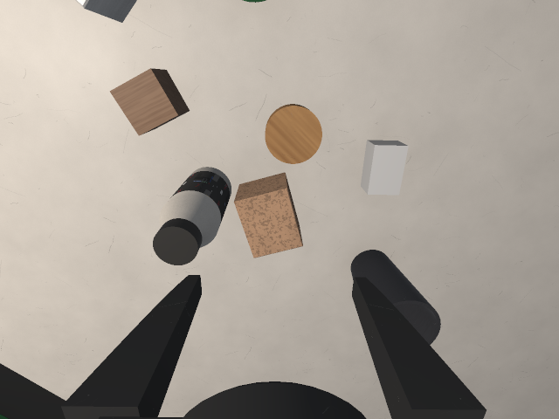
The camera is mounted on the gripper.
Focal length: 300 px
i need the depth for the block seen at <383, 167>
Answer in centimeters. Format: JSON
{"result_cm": 28.2}
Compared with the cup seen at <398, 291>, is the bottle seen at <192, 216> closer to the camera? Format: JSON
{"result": true}
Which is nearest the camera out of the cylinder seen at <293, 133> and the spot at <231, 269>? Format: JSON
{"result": "cylinder seen at <293, 133>"}
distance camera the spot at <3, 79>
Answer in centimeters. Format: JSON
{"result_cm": 26.9}
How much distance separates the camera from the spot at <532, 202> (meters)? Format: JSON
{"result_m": 0.327}
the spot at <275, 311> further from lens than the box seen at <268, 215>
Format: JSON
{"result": true}
